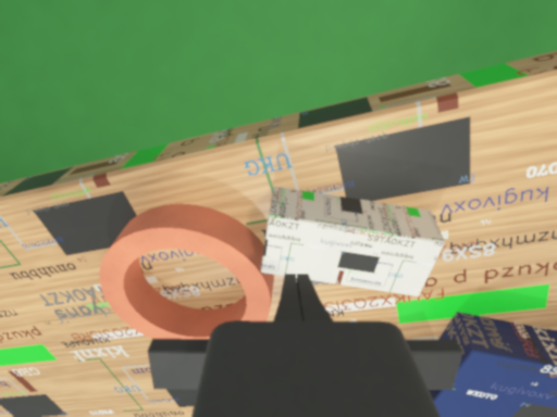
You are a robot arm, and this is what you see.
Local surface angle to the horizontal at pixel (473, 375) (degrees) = 0
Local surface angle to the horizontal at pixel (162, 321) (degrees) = 89
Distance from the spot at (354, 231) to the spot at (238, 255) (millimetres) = 65
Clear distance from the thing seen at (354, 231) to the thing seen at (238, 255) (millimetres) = 4
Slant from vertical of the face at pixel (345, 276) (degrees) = 90
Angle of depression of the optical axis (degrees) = 56
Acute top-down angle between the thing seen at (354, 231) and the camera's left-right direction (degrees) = 7
